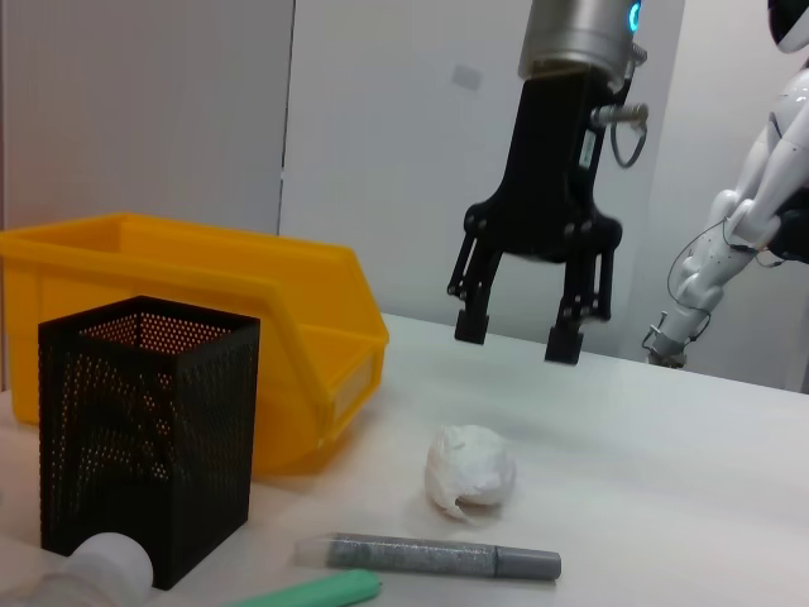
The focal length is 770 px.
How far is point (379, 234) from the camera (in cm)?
87.7
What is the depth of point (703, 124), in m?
2.474
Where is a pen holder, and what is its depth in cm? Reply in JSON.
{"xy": [147, 380], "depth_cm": 32.3}
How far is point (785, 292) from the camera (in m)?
2.508
